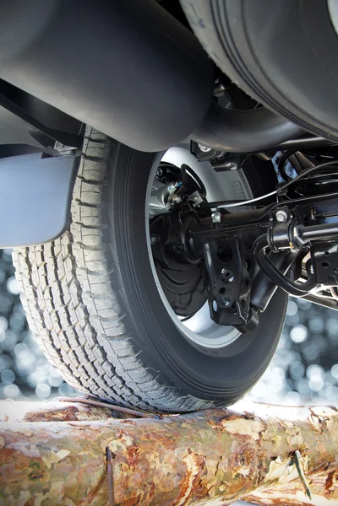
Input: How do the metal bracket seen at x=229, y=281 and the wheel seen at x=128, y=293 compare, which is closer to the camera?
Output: the wheel
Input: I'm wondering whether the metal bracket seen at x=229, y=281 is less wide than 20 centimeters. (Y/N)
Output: Y
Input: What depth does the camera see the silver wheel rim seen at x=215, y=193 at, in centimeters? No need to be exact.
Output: 199 centimeters
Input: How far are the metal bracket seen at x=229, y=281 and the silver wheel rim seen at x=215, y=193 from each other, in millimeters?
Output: 302 millimeters
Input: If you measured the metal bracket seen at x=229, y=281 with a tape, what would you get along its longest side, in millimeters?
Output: 202 millimeters
